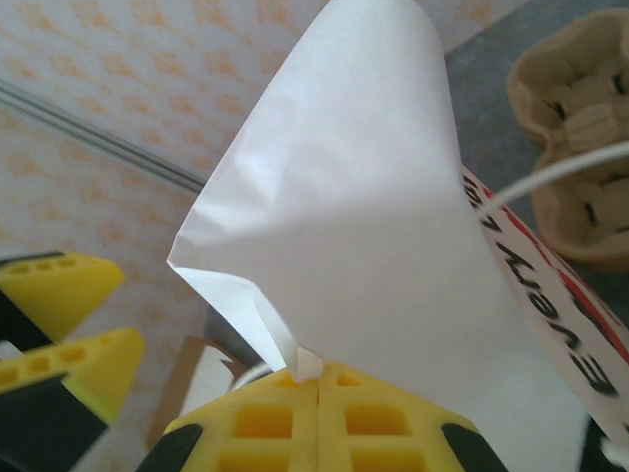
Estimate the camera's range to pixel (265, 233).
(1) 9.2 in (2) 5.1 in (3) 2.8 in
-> (2)
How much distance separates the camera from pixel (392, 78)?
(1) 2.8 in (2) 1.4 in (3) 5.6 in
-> (3)
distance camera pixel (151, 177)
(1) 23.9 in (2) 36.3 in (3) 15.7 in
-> (2)
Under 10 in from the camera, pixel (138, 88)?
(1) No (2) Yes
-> (1)
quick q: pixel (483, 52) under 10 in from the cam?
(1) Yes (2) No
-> (2)
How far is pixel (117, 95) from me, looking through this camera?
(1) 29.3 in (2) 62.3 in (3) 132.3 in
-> (1)
